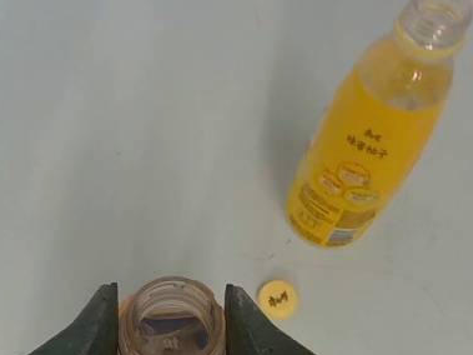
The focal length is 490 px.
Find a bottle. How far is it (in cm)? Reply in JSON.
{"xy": [375, 130], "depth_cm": 25.7}
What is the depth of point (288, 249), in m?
0.40
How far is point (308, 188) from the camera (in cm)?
33.9
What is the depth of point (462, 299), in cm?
37.7
